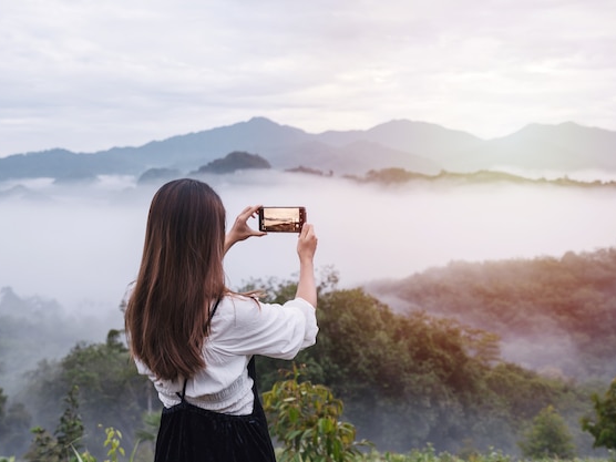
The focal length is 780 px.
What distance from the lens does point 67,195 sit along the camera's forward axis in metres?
6.53

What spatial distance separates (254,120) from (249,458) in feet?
16.5

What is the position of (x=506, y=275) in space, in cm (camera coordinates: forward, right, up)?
(593, 152, -34)

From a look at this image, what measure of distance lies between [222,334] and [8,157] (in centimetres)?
561

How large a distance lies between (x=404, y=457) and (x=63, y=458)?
2.11 m

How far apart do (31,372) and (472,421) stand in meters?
3.35

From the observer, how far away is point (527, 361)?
19.2 ft

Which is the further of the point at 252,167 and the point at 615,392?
the point at 252,167

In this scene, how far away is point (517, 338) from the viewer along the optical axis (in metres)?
5.88

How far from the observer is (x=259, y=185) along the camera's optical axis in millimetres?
6287

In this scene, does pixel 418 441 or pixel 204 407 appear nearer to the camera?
pixel 204 407

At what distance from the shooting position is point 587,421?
4.88 metres

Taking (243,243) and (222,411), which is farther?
(243,243)

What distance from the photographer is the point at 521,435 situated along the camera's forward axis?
222 inches

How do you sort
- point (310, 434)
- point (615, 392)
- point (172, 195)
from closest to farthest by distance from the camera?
point (172, 195) < point (310, 434) < point (615, 392)

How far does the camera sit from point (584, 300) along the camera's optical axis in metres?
5.89

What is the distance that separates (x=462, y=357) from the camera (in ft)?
19.1

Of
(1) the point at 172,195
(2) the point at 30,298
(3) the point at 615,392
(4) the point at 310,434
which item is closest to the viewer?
(1) the point at 172,195

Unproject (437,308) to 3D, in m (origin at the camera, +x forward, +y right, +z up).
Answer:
(5.95, 0.99, -0.60)

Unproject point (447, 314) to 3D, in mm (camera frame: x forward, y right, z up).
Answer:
(5939, 1066, -637)

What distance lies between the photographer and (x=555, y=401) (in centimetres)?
572

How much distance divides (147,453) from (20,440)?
3.62 ft

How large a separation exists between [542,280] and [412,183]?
1275 mm
